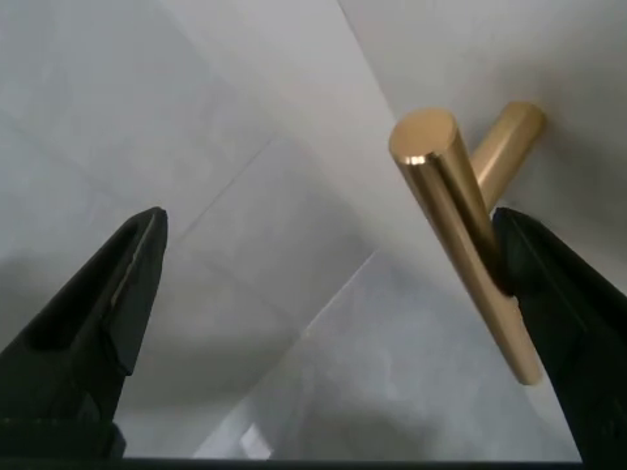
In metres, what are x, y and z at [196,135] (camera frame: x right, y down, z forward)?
(-0.152, -0.130, 0.548)

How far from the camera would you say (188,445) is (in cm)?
89.0

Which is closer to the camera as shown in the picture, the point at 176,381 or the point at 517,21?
the point at 517,21

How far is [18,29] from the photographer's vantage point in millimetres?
395

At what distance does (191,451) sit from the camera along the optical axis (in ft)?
2.954

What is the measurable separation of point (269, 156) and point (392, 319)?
40.1 centimetres

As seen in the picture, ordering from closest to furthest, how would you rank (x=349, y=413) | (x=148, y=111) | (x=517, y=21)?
(x=517, y=21) → (x=148, y=111) → (x=349, y=413)

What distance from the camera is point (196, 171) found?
1.886ft

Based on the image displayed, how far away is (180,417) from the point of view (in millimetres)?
827

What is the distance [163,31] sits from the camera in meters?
0.463

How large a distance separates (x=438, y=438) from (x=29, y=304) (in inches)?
24.78

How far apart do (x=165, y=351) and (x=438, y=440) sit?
18.37 inches

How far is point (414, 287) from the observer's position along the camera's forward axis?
0.835 m

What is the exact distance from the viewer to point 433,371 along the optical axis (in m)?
0.737

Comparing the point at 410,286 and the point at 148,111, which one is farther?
the point at 410,286

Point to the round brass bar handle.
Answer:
(456, 223)

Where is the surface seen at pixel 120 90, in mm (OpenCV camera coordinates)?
(-217, -163, 472)

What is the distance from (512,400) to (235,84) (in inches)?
24.00
